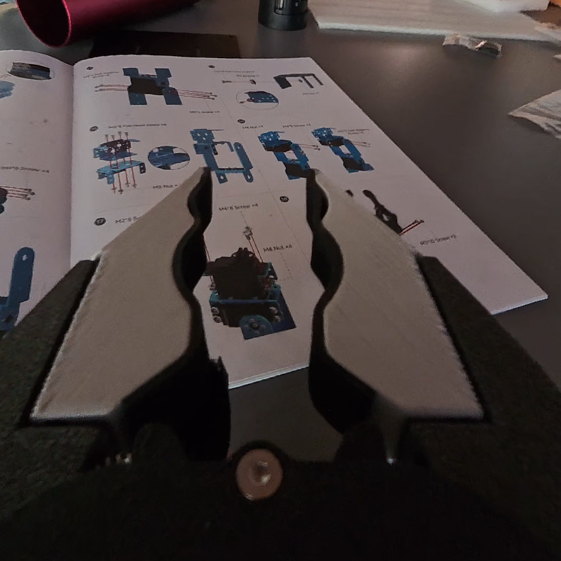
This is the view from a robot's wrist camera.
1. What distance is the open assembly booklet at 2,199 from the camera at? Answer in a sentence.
That's 0.185 metres.
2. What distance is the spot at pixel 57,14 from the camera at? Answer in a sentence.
That's 0.321 metres.
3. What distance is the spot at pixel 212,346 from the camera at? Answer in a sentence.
That's 0.161 metres.
